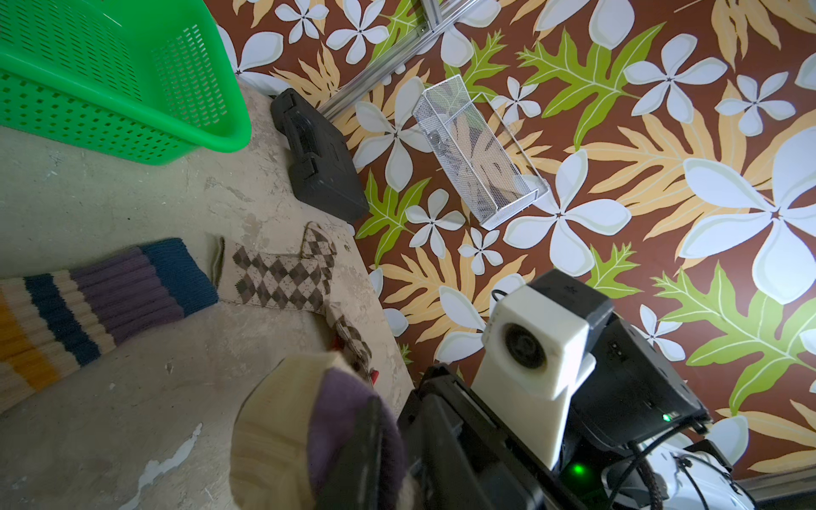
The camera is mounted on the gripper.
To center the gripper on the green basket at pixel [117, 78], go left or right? left
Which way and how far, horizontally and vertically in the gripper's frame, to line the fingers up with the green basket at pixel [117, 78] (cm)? left by 31.7 cm, up by 10.5 cm
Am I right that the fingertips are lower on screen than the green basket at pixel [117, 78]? yes
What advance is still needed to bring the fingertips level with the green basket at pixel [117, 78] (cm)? about 29.9 cm
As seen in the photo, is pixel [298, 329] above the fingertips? yes
